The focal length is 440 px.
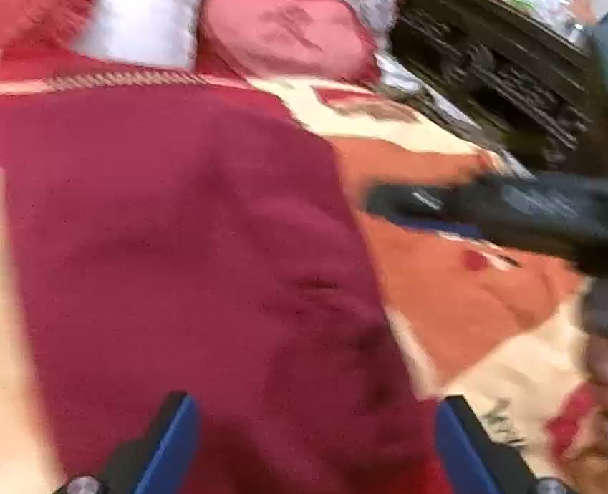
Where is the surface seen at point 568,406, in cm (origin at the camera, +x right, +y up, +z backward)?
(23.8, -13.8, -32.2)

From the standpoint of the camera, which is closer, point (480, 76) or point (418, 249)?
point (418, 249)

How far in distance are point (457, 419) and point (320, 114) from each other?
1.411 ft

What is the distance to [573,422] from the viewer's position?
1.019 ft

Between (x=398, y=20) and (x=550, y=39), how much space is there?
0.531 m

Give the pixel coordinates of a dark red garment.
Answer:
(204, 256)

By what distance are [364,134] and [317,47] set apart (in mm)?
436

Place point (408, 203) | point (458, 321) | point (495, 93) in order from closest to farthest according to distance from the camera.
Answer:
point (408, 203)
point (458, 321)
point (495, 93)

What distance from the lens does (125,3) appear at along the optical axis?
1.942 ft

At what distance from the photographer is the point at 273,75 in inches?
30.85

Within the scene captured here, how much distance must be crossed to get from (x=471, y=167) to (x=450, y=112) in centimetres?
50.8

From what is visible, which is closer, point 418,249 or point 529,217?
point 529,217

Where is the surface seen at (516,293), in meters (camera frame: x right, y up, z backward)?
(0.210, -0.043, -0.395)

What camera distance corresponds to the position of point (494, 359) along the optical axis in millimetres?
331

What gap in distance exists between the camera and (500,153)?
774 mm

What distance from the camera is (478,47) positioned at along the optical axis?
104.7cm

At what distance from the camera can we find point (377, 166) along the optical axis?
414mm

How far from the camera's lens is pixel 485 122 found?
3.809 feet
